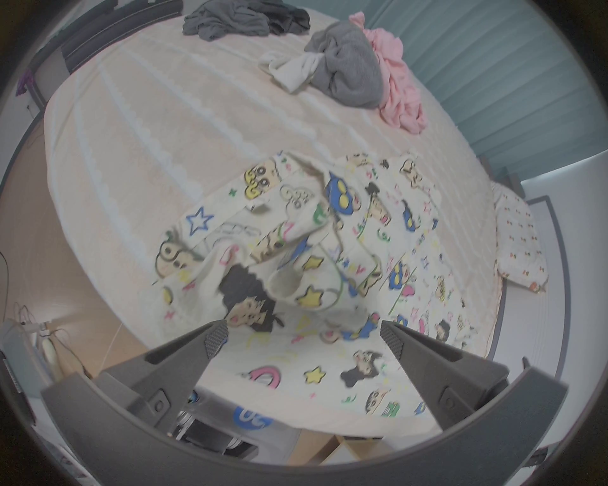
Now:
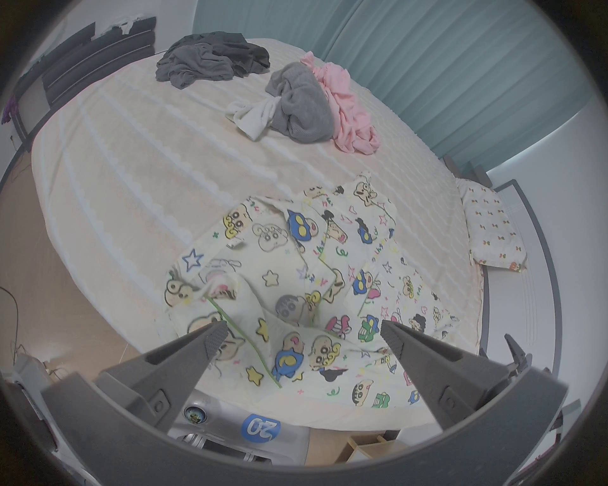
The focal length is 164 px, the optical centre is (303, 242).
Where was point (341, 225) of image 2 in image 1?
[386, 204]
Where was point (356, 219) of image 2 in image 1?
[402, 200]
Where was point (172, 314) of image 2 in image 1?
[163, 287]
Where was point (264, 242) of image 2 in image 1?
[293, 209]
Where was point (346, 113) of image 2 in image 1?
[397, 82]
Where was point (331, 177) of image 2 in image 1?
[376, 148]
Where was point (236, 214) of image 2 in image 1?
[261, 170]
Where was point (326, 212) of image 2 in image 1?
[370, 184]
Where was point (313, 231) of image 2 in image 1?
[355, 204]
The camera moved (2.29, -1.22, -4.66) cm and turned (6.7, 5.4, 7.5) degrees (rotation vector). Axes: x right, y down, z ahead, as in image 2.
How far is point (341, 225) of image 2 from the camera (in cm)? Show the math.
Match in image 1: (386, 204)
Lens distortion: too large to triangulate
Estimated depth ≈ 26.5 cm
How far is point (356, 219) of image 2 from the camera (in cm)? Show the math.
Match in image 1: (402, 200)
Lens distortion: too large to triangulate
Estimated depth ≈ 28.9 cm
